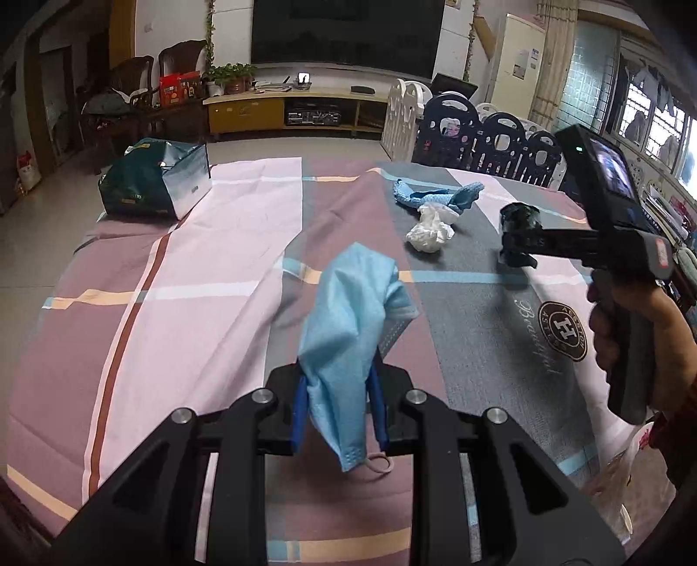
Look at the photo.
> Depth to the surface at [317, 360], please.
3.7 in
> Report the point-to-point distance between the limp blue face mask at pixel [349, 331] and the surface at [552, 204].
24.9 in
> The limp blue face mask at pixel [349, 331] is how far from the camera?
3.7 in
